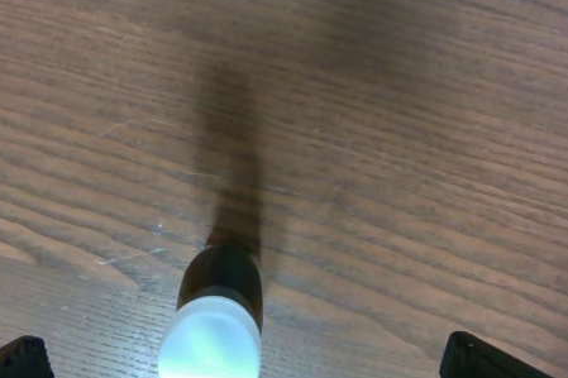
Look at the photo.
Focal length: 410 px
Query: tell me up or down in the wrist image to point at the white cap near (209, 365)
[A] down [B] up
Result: [A] down
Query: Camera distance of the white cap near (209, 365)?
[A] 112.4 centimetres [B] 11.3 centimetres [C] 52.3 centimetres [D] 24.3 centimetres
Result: [B] 11.3 centimetres
